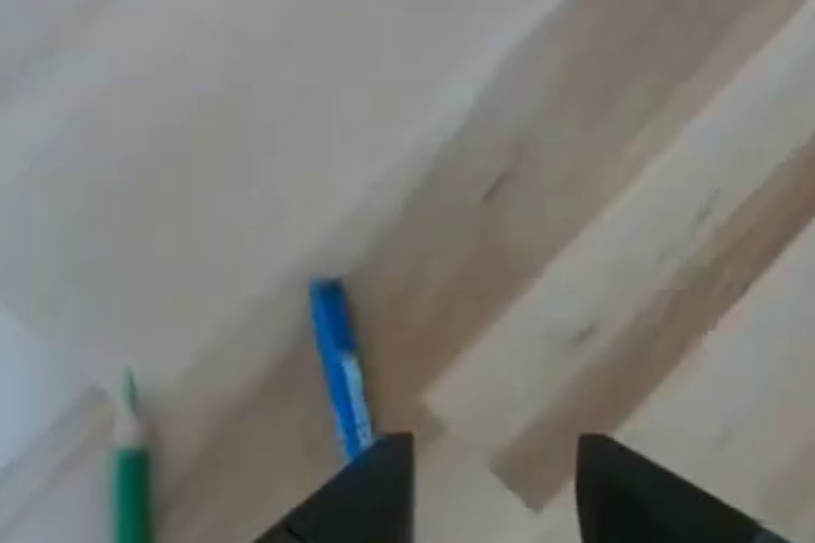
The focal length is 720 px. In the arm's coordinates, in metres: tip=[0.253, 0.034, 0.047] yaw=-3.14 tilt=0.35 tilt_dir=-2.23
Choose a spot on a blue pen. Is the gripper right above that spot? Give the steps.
Blue pen: pixel (339, 363)
Spot straight below the gripper: (428, 409)
Gap right in the picture ≈ -0.022 m
Gap up in the picture ≈ 0.012 m
Picture right, in the arm's axes = (cos(yaw), sin(yaw)) = (cos(-3.14), sin(-3.14)) = (-1.000, -0.002)
Picture up, in the arm's axes = (-sin(yaw), cos(yaw)) = (0.002, -1.000)
Move = gap right × picture right + gap up × picture up = -0.022 × (-1.000, -0.002) + 0.012 × (0.002, -1.000) = (0.022, -0.012) m
New position = tip + move = (0.253, 0.034) + (0.022, -0.012) = (0.275, 0.022) m
Length of the move = √(0.022² + (-0.012)²) = 0.025 m
Lined up (within 0.02 m)? 0.025 ≥ 0.02, so no
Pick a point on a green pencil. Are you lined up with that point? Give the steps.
Green pencil: pixel (129, 504)
Spot straight below the gripper: (428, 409)
Gap right in the picture ≈ -0.067 m
Gap up in the picture ≈ -0.018 m
Picture right, in the arm's axes = (cos(yaw), sin(yaw)) = (cos(-3.14), sin(-3.14)) = (-1.000, -0.002)
Picture up, in the arm's axes = (-sin(yaw), cos(yaw)) = (0.002, -1.000)
Move = gap right × picture right + gap up × picture up = -0.067 × (-1.000, -0.002) + (-0.018) × (0.002, -1.000) = (0.067, 0.018) m
New position = tip + move = (0.253, 0.034) + (0.067, 0.018) = (0.320, 0.052) m
Length of the move = √(0.067² + 0.018²) = 0.069 m
Lined up (within 0.02 m)? 0.069 ≥ 0.02, so no
